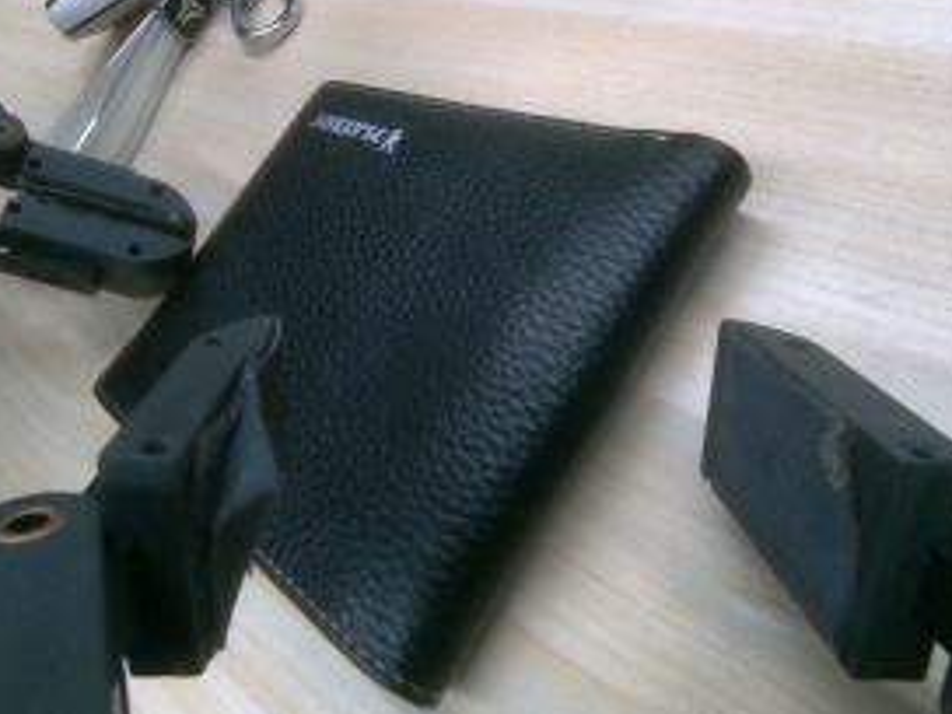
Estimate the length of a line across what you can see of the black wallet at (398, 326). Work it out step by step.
True size ~ 9.7 cm
Edge pixels: (260, 557), (524, 116)
Size in pixels = sqrt((524 - 260)**2 + (557 - 116)**2) = 514 px
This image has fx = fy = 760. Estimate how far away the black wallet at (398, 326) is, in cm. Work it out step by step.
Distance from the camera = focal length * true size / size in pixels = 760 * 9.7 / 514 = 14.3 cm
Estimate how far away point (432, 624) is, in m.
0.116
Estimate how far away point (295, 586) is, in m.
0.130
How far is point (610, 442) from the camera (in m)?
0.129
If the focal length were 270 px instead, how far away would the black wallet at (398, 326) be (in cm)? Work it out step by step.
Distance from the camera = focal length * true size / size in pixels = 270 * 9.7 / 514 = 5.1 cm
